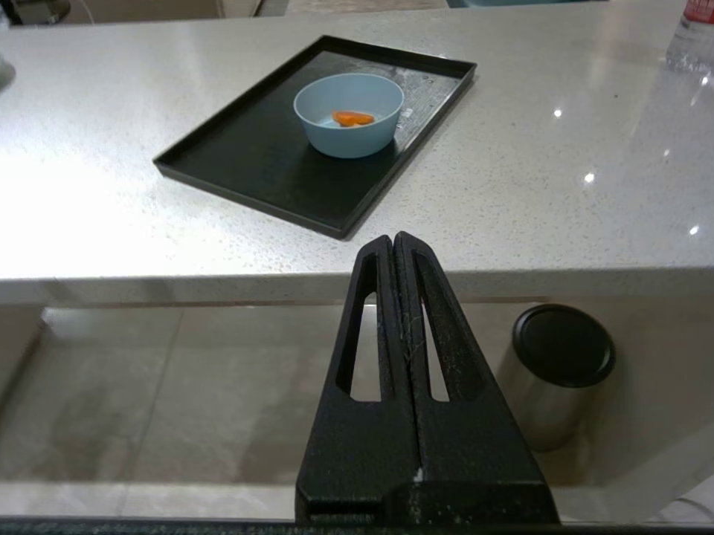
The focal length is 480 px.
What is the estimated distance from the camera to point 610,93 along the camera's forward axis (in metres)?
0.61

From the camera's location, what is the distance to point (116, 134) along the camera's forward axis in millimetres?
580

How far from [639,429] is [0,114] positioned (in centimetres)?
117.2

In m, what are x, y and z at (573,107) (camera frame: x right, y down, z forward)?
(0.266, -0.197, 0.589)

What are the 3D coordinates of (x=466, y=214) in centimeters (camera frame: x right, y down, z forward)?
(10.6, -5.2, 46.6)

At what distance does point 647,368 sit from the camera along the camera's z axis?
0.89m

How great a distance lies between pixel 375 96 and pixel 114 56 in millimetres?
441

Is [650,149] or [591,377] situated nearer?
[650,149]

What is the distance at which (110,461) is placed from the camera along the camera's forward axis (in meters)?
1.16

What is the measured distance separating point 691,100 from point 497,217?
34.2cm

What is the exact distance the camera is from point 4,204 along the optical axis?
0.50m

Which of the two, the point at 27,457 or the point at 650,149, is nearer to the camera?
the point at 650,149

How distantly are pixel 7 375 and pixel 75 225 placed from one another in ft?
3.41

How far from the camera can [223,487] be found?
3.666 feet

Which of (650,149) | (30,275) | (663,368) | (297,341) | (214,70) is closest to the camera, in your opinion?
(30,275)

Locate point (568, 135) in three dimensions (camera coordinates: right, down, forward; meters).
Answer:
(0.242, -0.151, 0.548)

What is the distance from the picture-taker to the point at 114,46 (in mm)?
757

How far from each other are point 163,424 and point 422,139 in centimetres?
104.1

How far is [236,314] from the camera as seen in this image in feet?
4.76

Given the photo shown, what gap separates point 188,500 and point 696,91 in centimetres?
122.3

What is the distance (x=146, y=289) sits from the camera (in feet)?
1.42

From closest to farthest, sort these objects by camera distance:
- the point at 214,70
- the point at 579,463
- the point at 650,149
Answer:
the point at 650,149, the point at 214,70, the point at 579,463

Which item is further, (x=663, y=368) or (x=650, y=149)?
(x=663, y=368)
